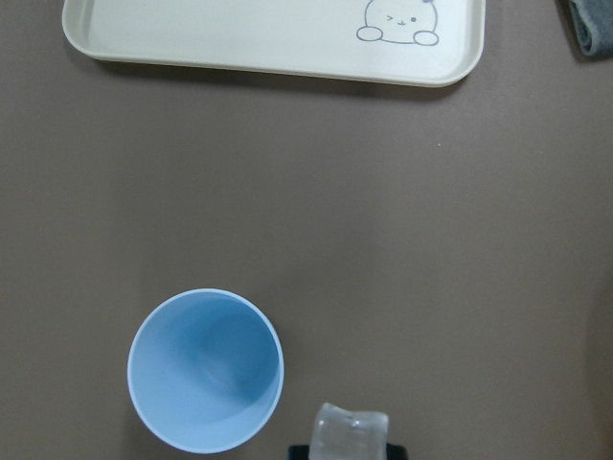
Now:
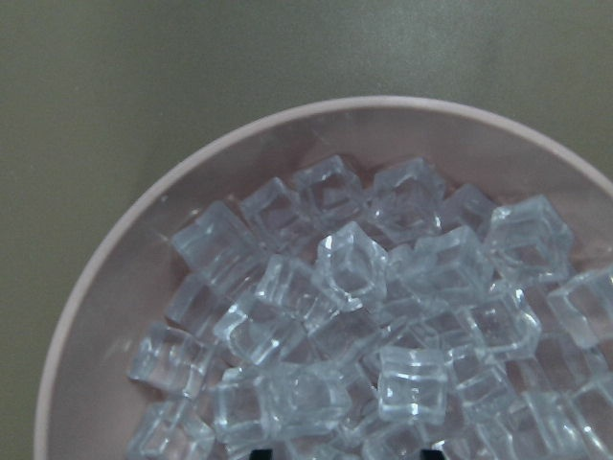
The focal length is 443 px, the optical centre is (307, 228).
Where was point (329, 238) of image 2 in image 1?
out of view
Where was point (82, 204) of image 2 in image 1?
[550, 349]
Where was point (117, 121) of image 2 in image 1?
[561, 280]
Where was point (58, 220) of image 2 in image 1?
[535, 365]
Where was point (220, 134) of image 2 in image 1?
out of view
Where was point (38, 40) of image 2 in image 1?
[487, 227]
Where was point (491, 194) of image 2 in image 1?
out of view
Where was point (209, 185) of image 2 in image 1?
out of view
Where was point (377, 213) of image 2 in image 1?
out of view
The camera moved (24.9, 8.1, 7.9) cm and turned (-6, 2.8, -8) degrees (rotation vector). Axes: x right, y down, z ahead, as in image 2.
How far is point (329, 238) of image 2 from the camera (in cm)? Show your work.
In image 1: out of view, so can't triangulate
Depth ≈ 17.2 cm
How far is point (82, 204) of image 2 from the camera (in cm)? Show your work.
In image 1: (550, 349)
Lens distortion: small
Corrected for the turn = (550, 349) rotated by (6, -2.8, 8) degrees = (502, 328)
Shift in x = 502 − 82 = 420 px
Pixels from centre = 502 − 307 = 195 px
Depth = (focal length × move right − pixels from centre × move ahead) ÷ shift = (443 × 24.9 − 195 × 7.9) ÷ 420 = (11030.7 − 1540.5) ÷ 420 = 9490.2 ÷ 420 = 22.6 cm
